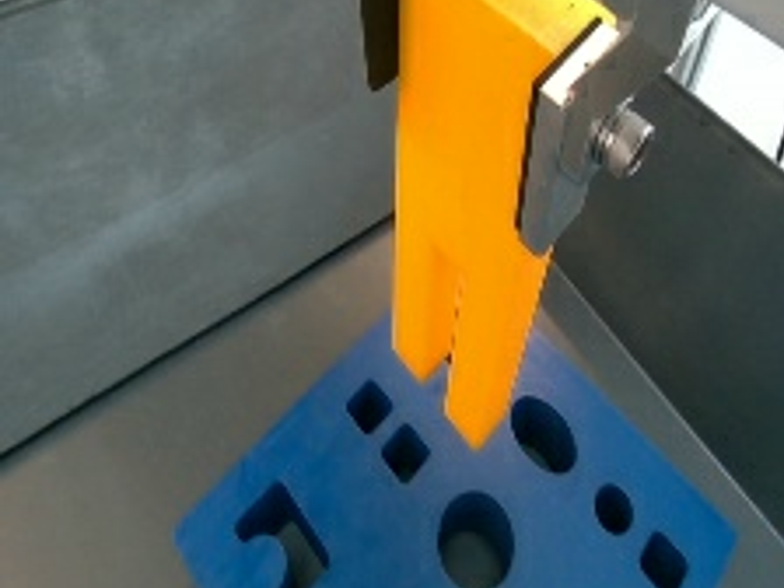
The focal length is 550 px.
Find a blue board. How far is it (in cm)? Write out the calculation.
Position in the image: (362, 540)
Opposite edges: (197, 504), (708, 504)
Apparent size = 708 - 197 = 511 px
Actual size ~ 29.6 cm
Distance = focal length * actual size / apparent size = 550 * 29.6 / 511 = 31.9 cm
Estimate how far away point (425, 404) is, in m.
0.345
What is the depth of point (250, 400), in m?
0.394
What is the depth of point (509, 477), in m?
0.323
